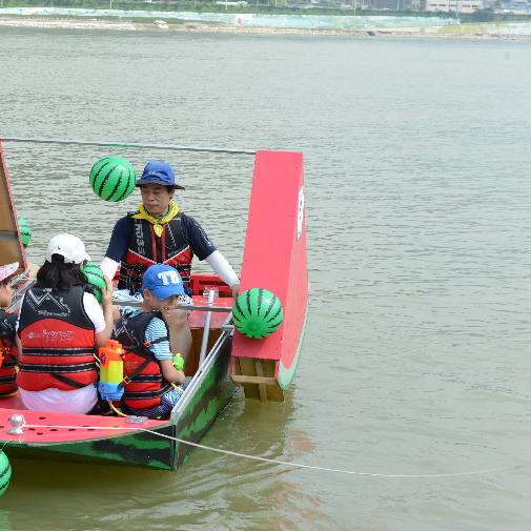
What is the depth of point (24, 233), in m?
12.66
